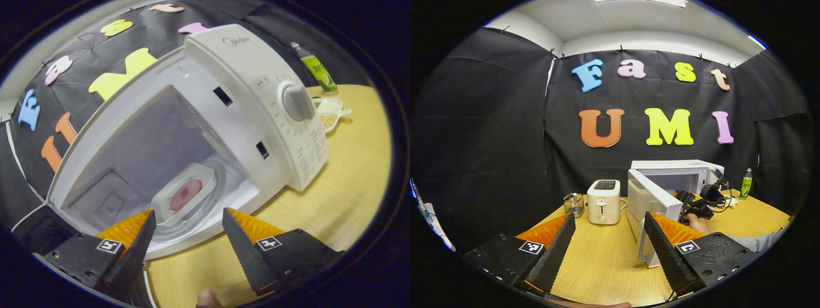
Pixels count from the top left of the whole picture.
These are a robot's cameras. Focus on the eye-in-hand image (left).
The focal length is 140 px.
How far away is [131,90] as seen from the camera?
100 mm

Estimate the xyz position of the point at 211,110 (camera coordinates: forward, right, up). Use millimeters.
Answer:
(123, 6, 46)

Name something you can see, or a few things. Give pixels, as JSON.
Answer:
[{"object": "small white dish", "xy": [329, 113]}, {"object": "white rectangular tray", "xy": [203, 175]}, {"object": "round knob", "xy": [296, 102]}]

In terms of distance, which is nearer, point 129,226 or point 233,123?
point 129,226

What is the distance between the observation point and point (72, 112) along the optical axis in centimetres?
37.2

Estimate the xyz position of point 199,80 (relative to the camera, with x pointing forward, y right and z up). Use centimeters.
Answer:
(11.1, -0.2, 7.7)

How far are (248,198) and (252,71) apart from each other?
0.549 ft

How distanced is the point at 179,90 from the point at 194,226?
20.2 cm

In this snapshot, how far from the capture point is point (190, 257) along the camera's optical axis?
0.166 meters

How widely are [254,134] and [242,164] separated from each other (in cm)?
3.9

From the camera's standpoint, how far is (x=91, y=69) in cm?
35.0

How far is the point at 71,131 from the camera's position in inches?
15.36

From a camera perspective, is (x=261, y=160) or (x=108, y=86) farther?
(x=108, y=86)

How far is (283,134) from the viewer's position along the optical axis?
0.119 metres

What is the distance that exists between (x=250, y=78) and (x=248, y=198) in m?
0.160

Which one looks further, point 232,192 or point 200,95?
point 232,192

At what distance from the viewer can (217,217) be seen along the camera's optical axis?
17.6 centimetres

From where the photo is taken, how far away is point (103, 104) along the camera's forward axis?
0.310ft
